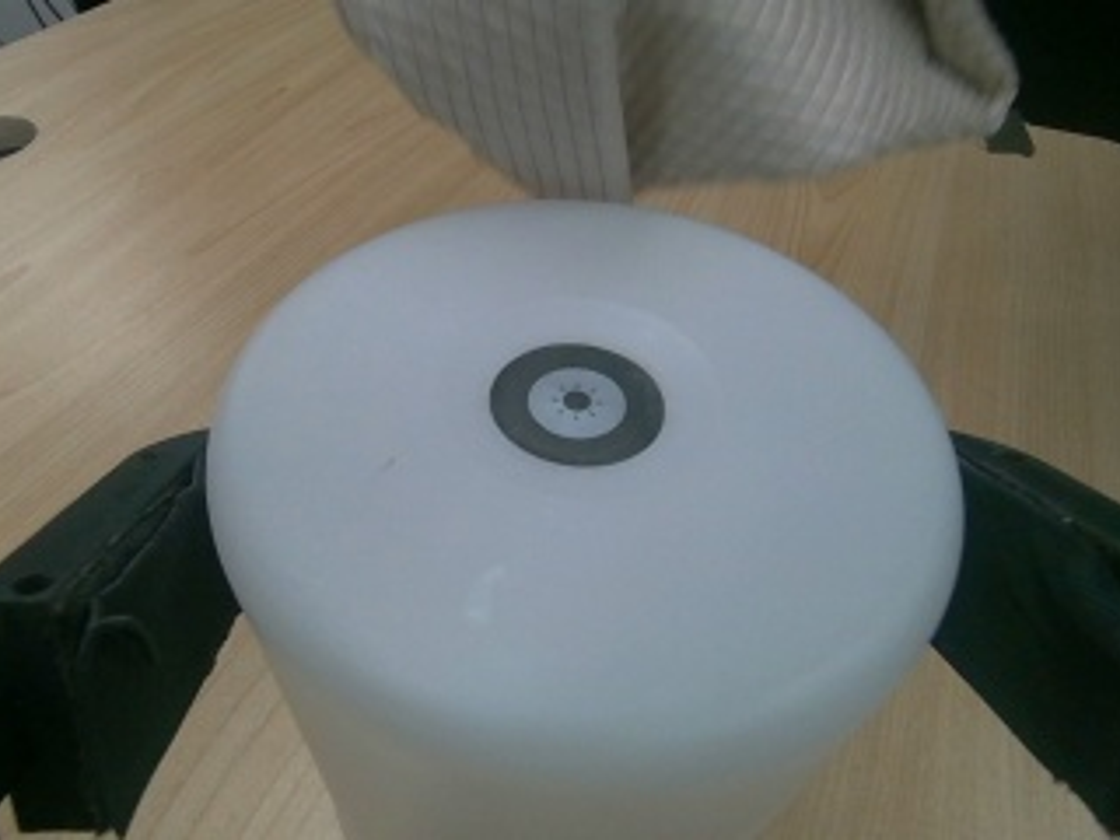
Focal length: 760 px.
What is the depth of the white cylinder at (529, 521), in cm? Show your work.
Physical span: about 6.2 cm
Edges: (211, 521), (960, 521)
Span in the image = 960 - 211 = 749 px
Depth = focal length * physical span / span in the image = 760 * 6.2 / 749 = 6.3 cm
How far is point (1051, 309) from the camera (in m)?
0.29
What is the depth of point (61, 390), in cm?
24.8
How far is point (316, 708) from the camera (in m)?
0.06
